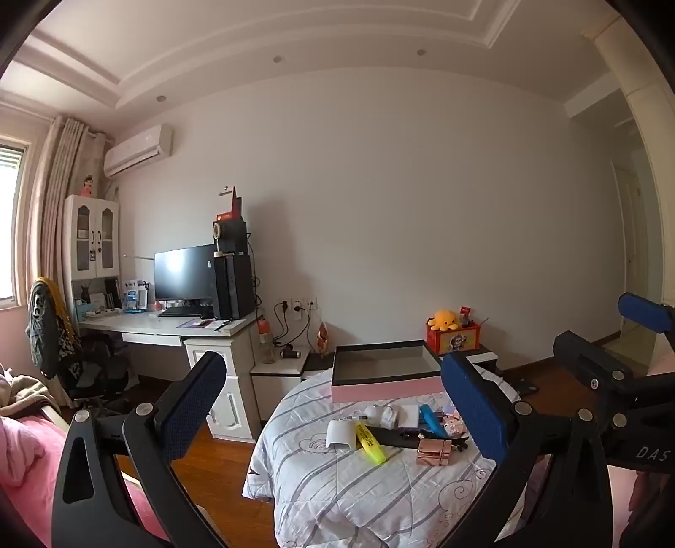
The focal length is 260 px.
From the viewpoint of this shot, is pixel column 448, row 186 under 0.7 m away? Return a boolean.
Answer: False
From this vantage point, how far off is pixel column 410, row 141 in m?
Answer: 1.59 m
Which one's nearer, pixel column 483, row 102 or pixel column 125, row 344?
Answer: Pixel column 483, row 102
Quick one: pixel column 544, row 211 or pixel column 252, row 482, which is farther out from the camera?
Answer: Pixel column 544, row 211
